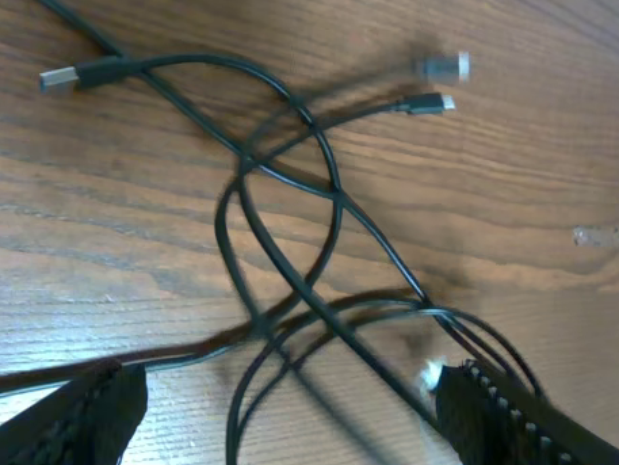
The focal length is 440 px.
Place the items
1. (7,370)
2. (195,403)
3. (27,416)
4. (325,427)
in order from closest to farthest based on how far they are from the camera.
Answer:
(27,416)
(7,370)
(195,403)
(325,427)

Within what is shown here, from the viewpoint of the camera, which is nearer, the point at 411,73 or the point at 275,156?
the point at 275,156

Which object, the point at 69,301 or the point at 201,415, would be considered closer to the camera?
the point at 69,301

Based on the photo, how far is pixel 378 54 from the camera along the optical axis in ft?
0.801

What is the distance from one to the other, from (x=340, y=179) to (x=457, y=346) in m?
0.142

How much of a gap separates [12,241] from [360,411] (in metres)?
0.200

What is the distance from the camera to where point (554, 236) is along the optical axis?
0.333 m

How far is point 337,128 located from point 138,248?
119 mm

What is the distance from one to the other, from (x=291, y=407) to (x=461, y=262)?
141 millimetres

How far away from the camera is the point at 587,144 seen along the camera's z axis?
34.3 centimetres

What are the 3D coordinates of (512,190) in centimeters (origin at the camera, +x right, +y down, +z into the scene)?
(13.9, -2.9, 30.6)

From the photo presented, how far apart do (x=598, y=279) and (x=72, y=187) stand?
1.269 feet

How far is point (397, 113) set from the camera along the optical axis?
0.254m

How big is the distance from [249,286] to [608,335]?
332mm

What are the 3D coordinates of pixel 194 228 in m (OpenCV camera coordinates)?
(-0.054, -0.002, 0.203)

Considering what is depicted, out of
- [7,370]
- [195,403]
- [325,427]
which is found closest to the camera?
[7,370]

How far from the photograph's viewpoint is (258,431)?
22.8 cm

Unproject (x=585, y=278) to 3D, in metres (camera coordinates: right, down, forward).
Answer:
(0.220, 0.037, 0.357)

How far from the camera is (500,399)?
0.262 ft

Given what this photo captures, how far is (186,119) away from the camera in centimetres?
19.7

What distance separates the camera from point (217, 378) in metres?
0.215

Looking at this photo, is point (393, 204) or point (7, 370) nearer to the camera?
point (7, 370)

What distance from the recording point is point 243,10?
0.205m
